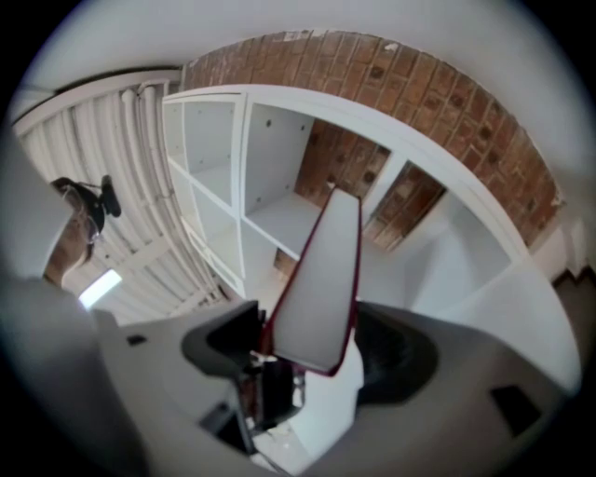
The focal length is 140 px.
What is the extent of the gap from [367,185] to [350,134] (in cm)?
16.8

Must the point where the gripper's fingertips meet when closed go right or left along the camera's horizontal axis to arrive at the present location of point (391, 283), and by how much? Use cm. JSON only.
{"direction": "right", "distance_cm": 24.0}

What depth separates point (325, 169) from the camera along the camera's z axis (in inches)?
18.02

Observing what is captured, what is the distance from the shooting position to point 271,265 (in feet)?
2.871

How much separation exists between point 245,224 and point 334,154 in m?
0.357

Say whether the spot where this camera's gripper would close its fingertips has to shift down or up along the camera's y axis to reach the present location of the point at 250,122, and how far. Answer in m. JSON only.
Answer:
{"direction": "up", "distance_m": 0.243}

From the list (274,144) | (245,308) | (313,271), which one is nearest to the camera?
(245,308)

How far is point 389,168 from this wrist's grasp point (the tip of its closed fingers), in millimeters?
166

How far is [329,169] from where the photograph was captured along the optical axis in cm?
45.0

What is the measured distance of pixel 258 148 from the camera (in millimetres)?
242

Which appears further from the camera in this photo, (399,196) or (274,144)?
(399,196)

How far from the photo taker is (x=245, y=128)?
7.75 inches

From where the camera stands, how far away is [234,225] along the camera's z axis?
0.798 m

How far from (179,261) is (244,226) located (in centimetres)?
249.3

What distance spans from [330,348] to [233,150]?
1.072 feet

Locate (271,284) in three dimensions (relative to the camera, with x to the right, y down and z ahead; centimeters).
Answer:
(-20.9, 34.3, 95.1)

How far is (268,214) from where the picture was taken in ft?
1.185

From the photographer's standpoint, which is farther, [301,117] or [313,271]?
[301,117]

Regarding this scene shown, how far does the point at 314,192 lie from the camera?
20.85 inches

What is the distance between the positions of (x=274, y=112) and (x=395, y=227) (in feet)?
1.569

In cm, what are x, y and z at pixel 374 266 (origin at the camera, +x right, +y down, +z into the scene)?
(19.5, 8.2, 34.3)

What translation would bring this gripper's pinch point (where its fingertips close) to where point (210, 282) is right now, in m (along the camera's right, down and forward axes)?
(-1.780, 0.872, 2.329)

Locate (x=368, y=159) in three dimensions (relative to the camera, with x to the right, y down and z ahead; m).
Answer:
(0.203, -0.231, 0.371)

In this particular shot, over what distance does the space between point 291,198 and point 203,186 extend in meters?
0.290

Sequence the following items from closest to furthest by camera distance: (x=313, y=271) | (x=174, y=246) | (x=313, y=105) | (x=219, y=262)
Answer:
(x=313, y=271) → (x=313, y=105) → (x=219, y=262) → (x=174, y=246)

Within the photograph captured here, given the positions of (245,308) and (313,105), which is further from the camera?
(313,105)

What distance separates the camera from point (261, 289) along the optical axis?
2.972 feet
